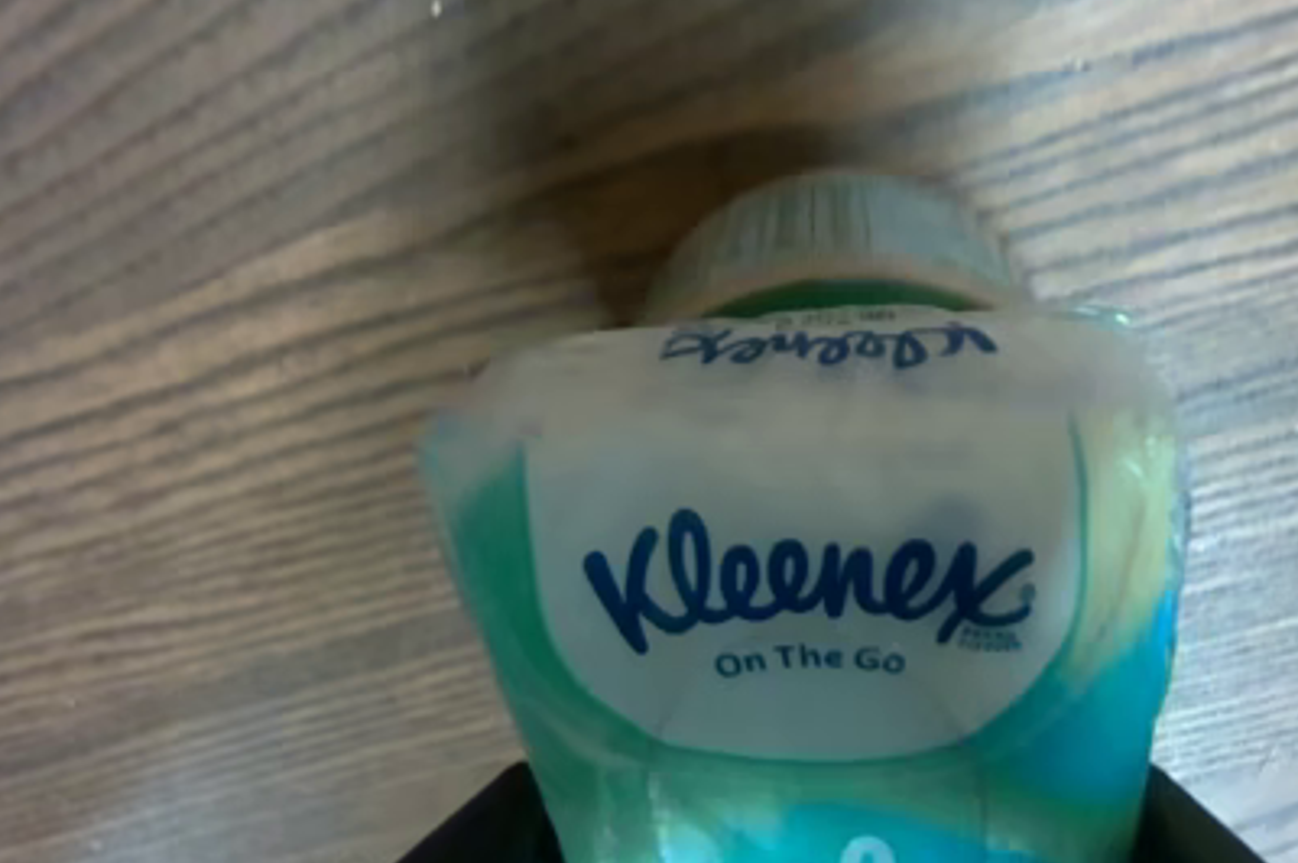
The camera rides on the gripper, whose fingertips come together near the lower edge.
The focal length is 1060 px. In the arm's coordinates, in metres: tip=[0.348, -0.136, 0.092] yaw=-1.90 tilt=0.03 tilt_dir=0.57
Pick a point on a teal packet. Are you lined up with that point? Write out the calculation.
Teal packet: at (812, 507)
Going straight down, the gripper lands at: (794, 822)
Gap right in the image ≈ 0.001 m
Gap up in the image ≈ 0.040 m
Image right, in the arm's axes = (cos(yaw), sin(yaw)) = (cos(-1.90), sin(-1.90)) = (-0.323, -0.946)
Image up, in the arm's axes = (-sin(yaw), cos(yaw)) = (0.946, -0.323)
Move = gap right × image right + gap up × image up = 0.001 × (-0.323, -0.946) + 0.040 × (0.946, -0.323) = (0.038, -0.014) m
New position = tip + move = (0.348, -0.136) + (0.038, -0.014) = (0.386, -0.150) m
Length of the move = √(0.038² + (-0.014)²) = 0.040 m
Lined up (within 0.02 m)? 0.040 ≥ 0.02, so no
